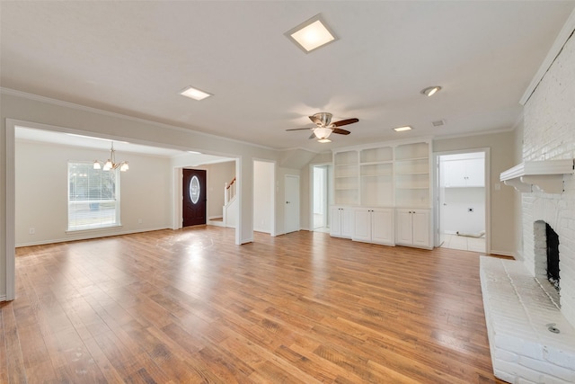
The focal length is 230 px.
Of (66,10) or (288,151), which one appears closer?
(66,10)

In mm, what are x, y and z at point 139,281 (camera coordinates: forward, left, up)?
(3473, 2194, -1321)

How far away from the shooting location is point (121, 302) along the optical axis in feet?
9.20

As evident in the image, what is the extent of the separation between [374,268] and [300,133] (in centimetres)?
298

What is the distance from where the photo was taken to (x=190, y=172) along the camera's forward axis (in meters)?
8.83

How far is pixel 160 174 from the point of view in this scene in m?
8.12

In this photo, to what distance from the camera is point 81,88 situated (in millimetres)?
2754

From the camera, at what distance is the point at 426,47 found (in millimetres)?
1968

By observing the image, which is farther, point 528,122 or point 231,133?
point 231,133

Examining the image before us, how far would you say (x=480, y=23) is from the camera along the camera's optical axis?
5.57ft

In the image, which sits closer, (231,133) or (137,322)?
(137,322)

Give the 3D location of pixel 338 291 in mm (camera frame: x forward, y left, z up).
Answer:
(3084, -669, -1315)

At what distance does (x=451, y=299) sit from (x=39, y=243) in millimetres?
8618

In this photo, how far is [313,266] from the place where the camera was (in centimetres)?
413

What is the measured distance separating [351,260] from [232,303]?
254cm

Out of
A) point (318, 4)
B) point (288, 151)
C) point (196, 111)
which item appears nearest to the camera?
point (318, 4)

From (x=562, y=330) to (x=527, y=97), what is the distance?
2.75 metres

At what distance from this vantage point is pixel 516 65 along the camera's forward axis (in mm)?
2279

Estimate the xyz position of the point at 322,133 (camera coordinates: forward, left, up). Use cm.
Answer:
(360, -55, 90)

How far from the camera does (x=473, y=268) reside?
13.1 feet

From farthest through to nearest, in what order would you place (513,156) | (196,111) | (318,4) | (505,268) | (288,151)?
(288,151) > (513,156) > (196,111) > (505,268) > (318,4)

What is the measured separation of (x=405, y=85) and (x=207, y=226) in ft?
26.2

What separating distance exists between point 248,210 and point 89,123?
3577 millimetres
